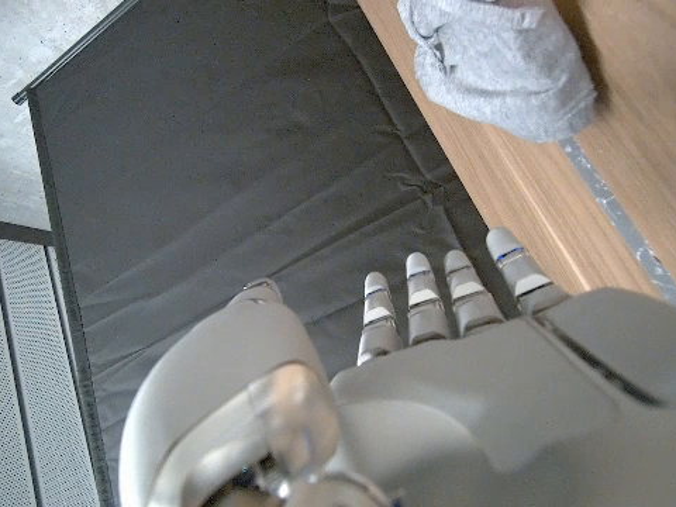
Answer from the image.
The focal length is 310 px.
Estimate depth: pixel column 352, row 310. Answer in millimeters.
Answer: 512 mm, roughly.
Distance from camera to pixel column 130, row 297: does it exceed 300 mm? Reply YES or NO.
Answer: YES.
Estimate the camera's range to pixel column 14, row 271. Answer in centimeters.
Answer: About 115.6 cm.
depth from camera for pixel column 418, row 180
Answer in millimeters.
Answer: 529 mm from the camera.
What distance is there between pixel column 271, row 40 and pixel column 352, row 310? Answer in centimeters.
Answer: Just about 53.6 cm.
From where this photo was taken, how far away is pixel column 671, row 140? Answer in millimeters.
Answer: 176 mm, roughly.
